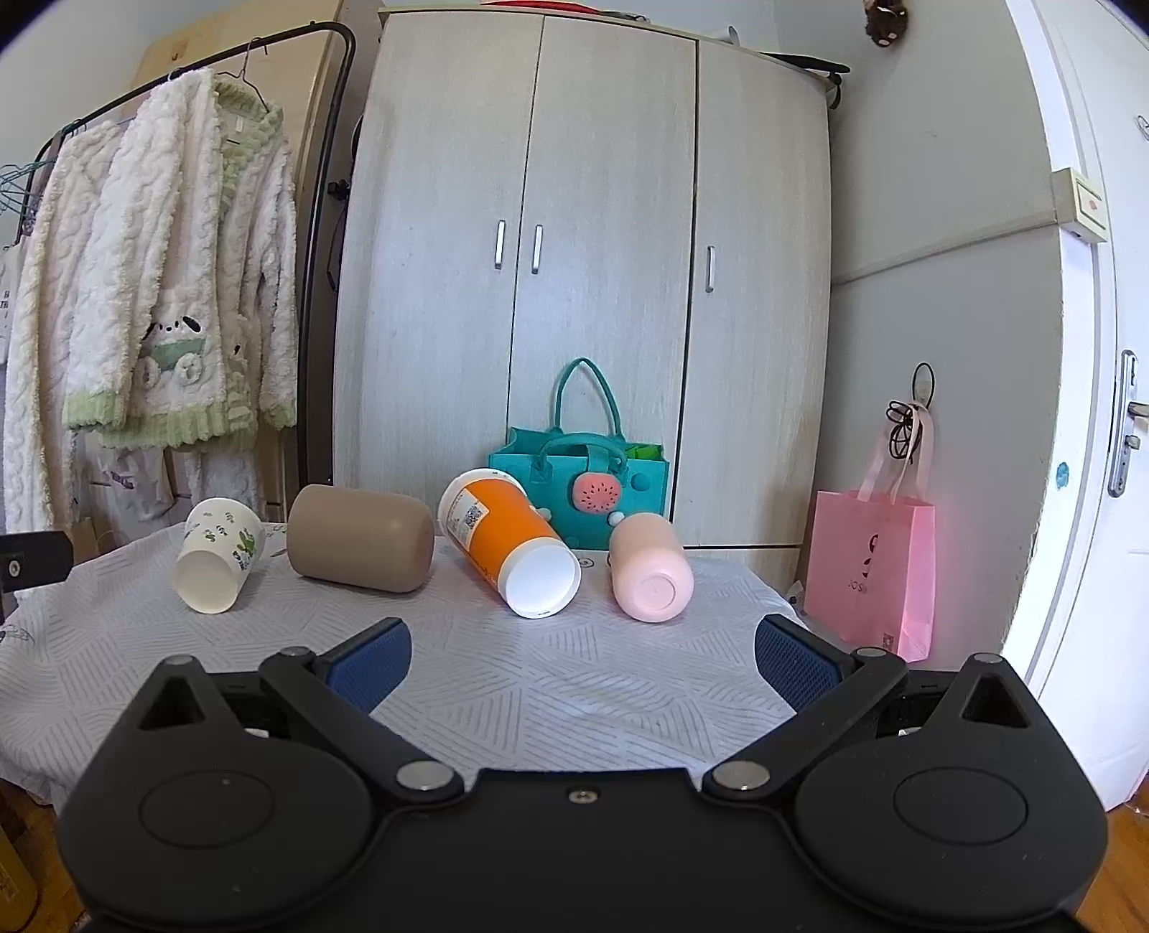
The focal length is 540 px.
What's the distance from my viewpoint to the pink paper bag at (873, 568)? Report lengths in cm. Estimated at 81.4 centimeters.
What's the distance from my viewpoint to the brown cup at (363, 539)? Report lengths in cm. Estimated at 36.5 centimeters.
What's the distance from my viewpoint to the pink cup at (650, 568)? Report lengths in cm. Estimated at 37.3 centimeters.
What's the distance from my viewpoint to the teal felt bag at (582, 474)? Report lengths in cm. Estimated at 85.3 centimeters.
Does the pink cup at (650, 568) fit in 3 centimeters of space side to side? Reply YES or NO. NO
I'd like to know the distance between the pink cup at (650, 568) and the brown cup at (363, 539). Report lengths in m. I get 0.208 meters.
